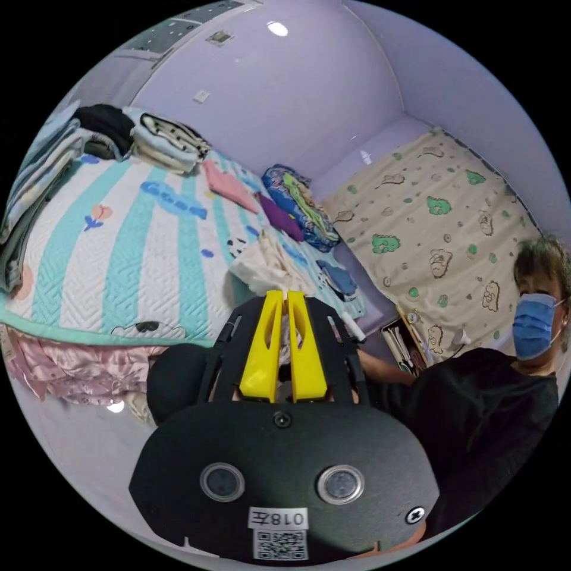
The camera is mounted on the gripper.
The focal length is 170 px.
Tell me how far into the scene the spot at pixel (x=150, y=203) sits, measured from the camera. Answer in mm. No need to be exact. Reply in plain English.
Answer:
Its depth is about 418 mm.
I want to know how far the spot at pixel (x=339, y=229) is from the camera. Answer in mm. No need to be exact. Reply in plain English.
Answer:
2046 mm or so.
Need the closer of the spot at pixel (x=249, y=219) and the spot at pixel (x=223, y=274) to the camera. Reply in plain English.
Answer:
The spot at pixel (x=223, y=274) is nearer the lens.
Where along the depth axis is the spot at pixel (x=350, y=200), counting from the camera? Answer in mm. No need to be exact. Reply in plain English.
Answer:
The depth is 1997 mm.
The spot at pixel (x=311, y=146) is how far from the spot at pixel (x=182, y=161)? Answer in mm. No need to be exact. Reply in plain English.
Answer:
approx 2156 mm
